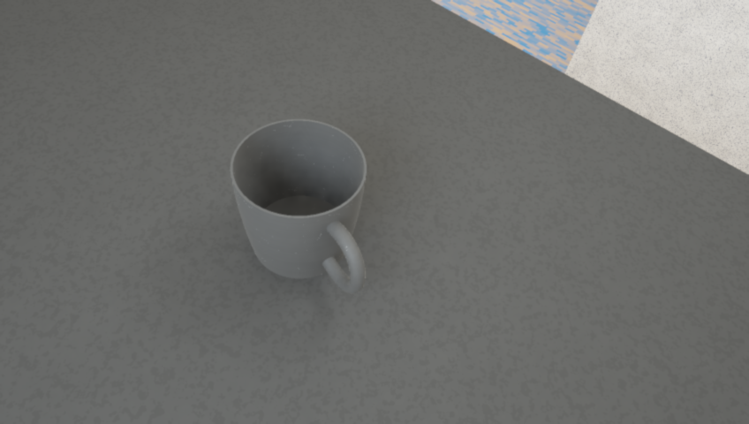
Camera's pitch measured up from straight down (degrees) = 39
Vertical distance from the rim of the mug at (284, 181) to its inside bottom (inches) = 3.0
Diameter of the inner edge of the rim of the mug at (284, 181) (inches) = 3.4
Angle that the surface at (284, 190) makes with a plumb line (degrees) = 8
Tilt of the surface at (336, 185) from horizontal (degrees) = 84
